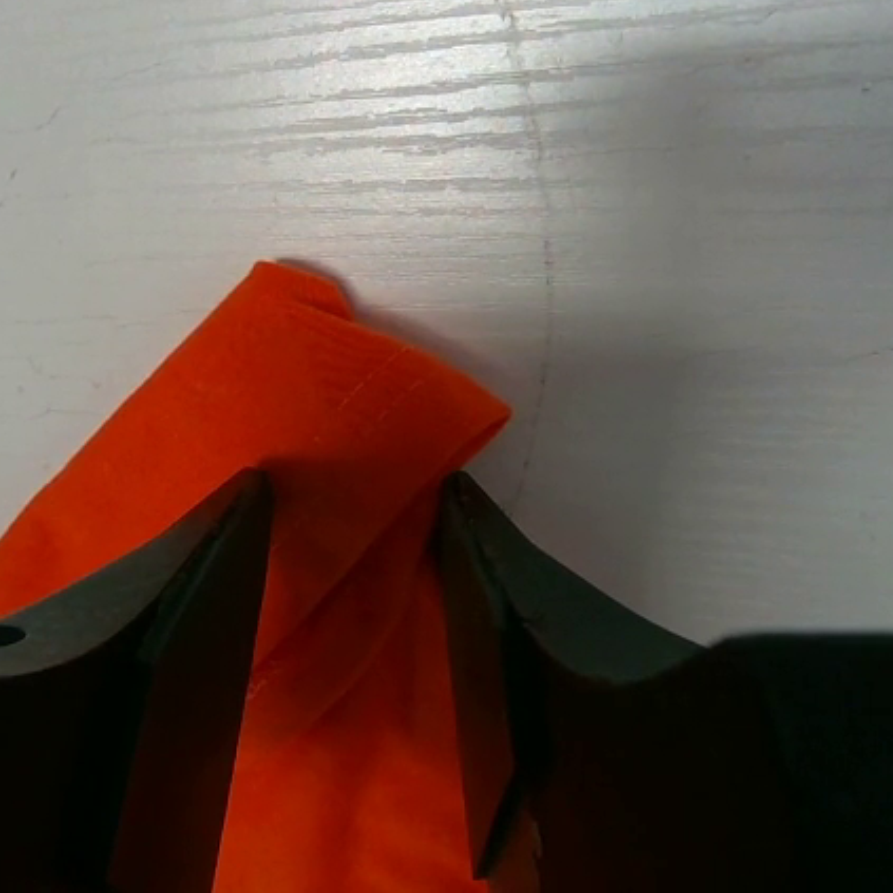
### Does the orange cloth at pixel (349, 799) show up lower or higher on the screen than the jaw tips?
lower

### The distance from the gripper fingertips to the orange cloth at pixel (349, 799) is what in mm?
71 mm

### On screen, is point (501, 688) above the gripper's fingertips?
no

